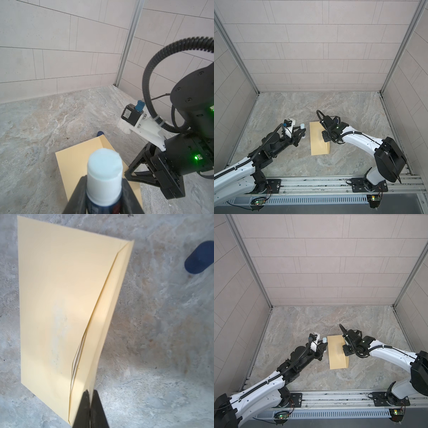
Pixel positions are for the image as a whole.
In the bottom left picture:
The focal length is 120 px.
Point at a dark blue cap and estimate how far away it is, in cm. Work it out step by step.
Location: (202, 257)
Edges: (195, 248), (209, 265)
Apparent span = √((209 − 195)² + (265 − 248)²) = 22 px
Actual span ≈ 2.5 cm
Distance from the camera = focal length × actual span ÷ apparent span = 120 × 2.5 ÷ 22 = 13.6 cm
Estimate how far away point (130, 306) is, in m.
0.18
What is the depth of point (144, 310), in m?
0.17
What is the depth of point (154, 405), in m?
0.16
